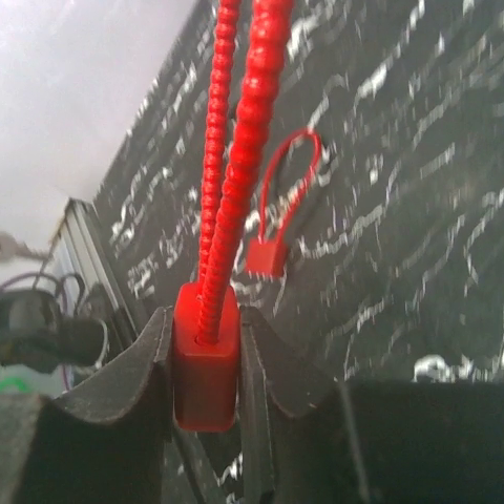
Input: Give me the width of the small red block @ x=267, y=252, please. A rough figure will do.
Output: 3 cm
